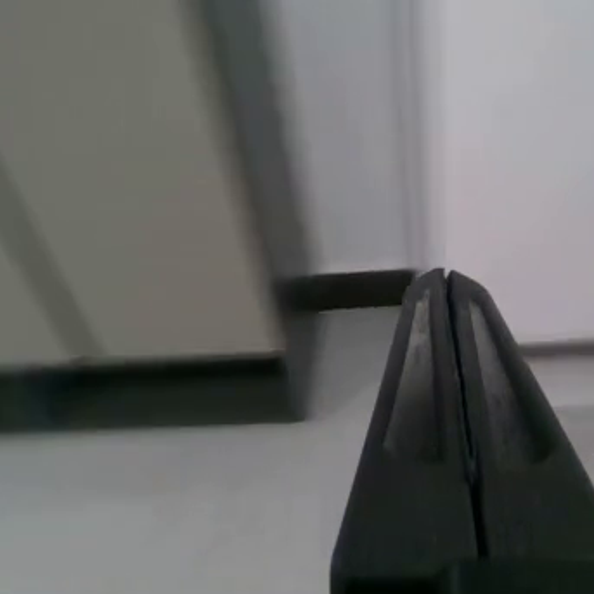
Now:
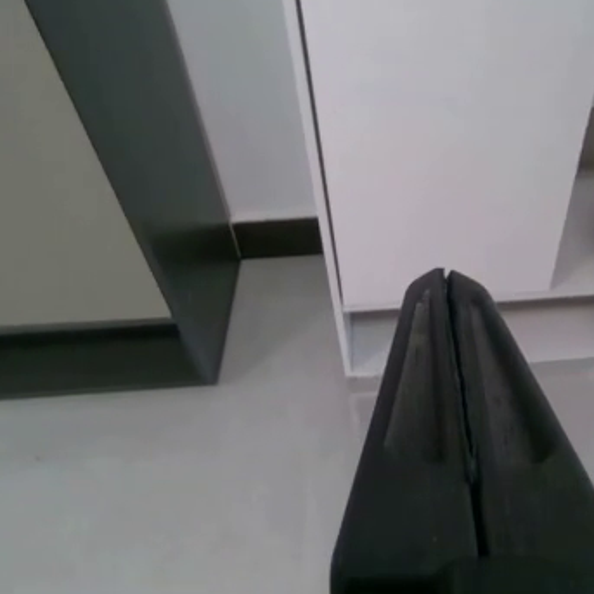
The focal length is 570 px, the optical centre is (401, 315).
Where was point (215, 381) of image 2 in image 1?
[303, 419]
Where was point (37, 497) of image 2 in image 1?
[141, 522]
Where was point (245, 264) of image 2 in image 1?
[329, 314]
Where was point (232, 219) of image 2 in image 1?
[318, 271]
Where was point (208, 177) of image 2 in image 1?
[302, 232]
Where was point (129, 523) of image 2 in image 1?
[227, 549]
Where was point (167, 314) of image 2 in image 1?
[273, 347]
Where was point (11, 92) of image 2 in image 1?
[175, 149]
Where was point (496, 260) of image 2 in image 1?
[579, 303]
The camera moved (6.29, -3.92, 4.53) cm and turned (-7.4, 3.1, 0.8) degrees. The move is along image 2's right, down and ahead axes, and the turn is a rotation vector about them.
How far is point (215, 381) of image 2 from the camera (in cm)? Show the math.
Match in image 1: (303, 419)
Lens distortion: small
Corrected for the turn = (303, 419) rotated by (7.4, -3.1, -0.8) degrees = (274, 347)
Disparity in x = 274 - 215 = 59 px
Pixels from centre = 274 - 401 = -127 px
Depth = (focal length * move right - pixels from centre * move ahead) / disparity = (570 * 6.29 - (-127) * 4.53) / 59 = (3585.3 - (-575.31)) / 59 = 4160.61 / 59 = 70.5 cm
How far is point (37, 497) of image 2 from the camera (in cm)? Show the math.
Match in image 1: (141, 522)
Lens distortion: small
Corrected for the turn = (141, 522) rotated by (7.4, -3.1, -0.8) degrees = (116, 450)
Disparity in x = 116 - 37 = 79 px
Pixels from centre = 116 - 401 = -285 px
Depth = (focal length * move right - pixels from centre * move ahead) / disparity = (570 * 6.29 - (-285) * 4.53) / 79 = (3585.3 - (-1291.05)) / 79 = 4876.35 / 79 = 61.7 cm
